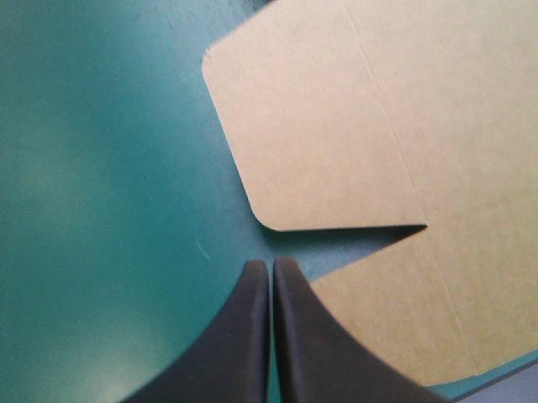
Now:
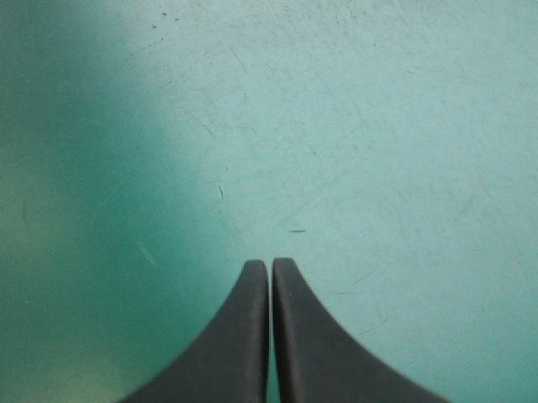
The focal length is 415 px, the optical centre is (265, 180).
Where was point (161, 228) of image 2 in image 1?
[215, 231]
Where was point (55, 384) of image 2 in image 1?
[142, 349]
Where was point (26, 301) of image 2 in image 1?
[116, 287]
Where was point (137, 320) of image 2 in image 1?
[200, 302]
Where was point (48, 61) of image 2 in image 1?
[117, 90]
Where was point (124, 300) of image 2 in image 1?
[189, 287]
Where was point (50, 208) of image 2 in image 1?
[128, 215]
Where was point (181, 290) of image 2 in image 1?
[232, 280]
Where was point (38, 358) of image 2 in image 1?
[128, 330]
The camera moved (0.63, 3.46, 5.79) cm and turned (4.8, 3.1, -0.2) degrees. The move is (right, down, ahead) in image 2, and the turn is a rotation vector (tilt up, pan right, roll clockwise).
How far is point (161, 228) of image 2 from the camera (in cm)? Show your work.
In image 1: (215, 231)
Lens distortion: small
Corrected for the turn = (215, 231) rotated by (-4.8, -3.1, 0.2) degrees = (191, 267)
Parallax in y = 267 - 228 = 39 px
Pixels from centre = 267 - 180 = 87 px
Depth = (focal length · move down - pixels from centre · move ahead) / parallax = (415 · 3.46 - 87 · 5.79) / 39 = (1435.9 - 503.73) / 39 = 932.17 / 39 = 23.9 cm
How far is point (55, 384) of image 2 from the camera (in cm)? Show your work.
In image 1: (142, 349)
Lens distortion: small
Corrected for the turn = (142, 349) rotated by (-4.8, -3.1, 0.2) degrees = (111, 394)
Parallax in x = 111 - 55 = 56 px
Pixels from centre = 111 - 265 = -154 px
Depth = (focal length · move right - pixels from centre · move ahead) / parallax = (415 · 0.63 - (-154) · 5.79) / 56 = (261.45 - (-891.66)) / 56 = 1153.11 / 56 = 20.6 cm
